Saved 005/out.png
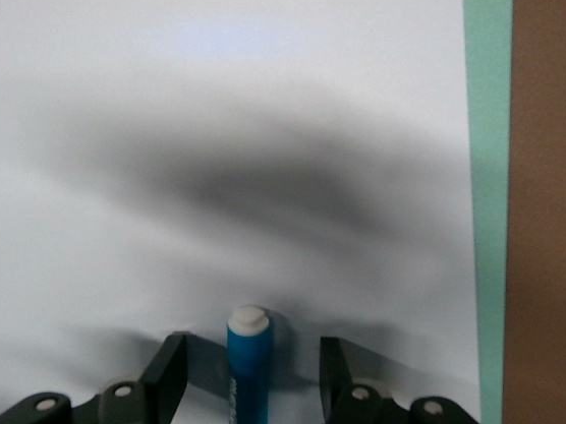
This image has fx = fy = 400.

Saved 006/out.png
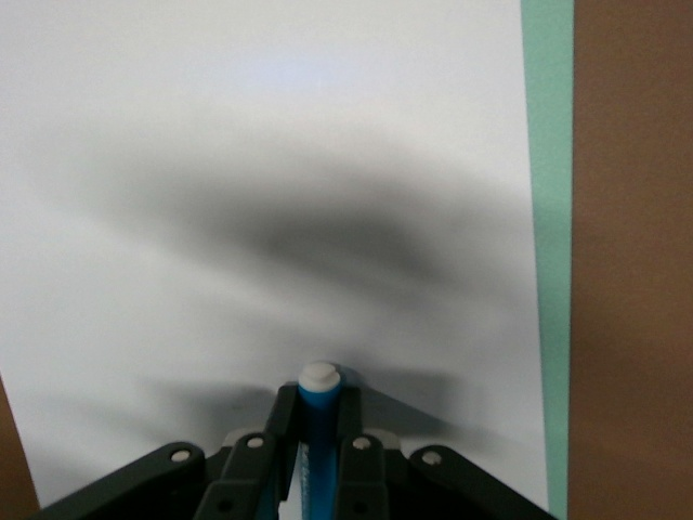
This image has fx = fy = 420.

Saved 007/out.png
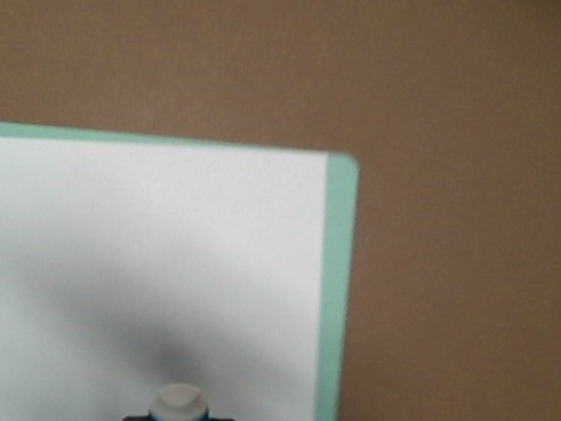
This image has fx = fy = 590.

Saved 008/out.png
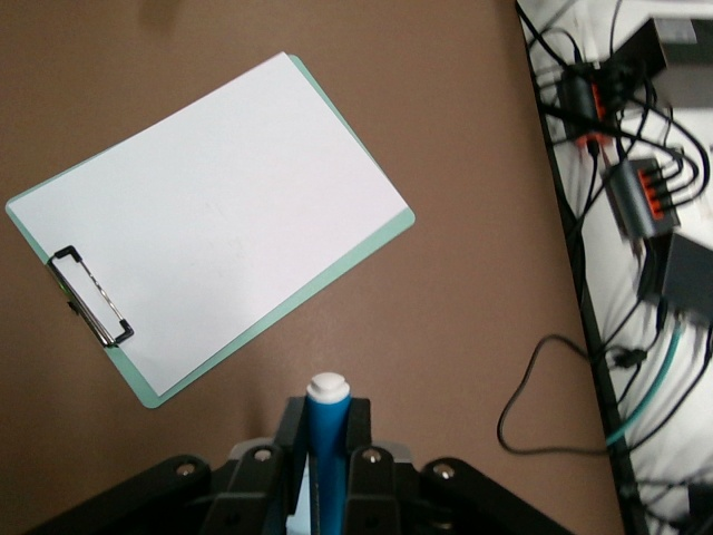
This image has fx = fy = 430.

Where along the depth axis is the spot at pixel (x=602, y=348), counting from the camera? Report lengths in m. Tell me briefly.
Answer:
Approximately 0.469 m.
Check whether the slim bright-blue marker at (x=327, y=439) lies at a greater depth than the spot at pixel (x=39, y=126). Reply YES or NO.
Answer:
NO.
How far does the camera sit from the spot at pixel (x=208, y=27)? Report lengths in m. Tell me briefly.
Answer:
0.443 m from the camera.
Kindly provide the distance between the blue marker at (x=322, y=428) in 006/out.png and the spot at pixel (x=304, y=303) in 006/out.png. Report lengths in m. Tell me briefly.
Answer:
The distance is about 0.046 m.
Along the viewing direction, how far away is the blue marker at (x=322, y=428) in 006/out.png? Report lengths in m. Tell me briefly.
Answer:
It's 0.152 m away.
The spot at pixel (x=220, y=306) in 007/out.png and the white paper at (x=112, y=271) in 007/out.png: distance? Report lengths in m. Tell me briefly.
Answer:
0.060 m or so.
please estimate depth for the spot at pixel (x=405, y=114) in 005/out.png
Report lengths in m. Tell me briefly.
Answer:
It's 0.136 m away.
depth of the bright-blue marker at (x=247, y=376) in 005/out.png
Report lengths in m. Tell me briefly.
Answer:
About 0.146 m from the camera.
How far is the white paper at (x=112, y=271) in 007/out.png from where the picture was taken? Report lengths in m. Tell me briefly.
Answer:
Depth: 0.304 m.
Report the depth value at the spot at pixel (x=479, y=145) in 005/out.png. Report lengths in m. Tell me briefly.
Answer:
Roughly 0.137 m from the viewpoint.
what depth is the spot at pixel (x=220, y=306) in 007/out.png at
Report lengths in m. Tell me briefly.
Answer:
Looks like 0.313 m.
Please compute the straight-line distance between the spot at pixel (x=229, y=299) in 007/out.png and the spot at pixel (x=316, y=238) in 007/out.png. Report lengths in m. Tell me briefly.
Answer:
About 0.057 m, straight-line.
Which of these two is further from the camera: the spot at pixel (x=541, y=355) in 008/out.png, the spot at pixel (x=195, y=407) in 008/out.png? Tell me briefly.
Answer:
The spot at pixel (x=541, y=355) in 008/out.png.
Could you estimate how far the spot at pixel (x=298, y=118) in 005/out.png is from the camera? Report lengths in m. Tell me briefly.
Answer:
It's 0.138 m away.
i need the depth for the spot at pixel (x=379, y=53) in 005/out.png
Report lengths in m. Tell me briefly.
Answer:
Its depth is about 0.132 m.
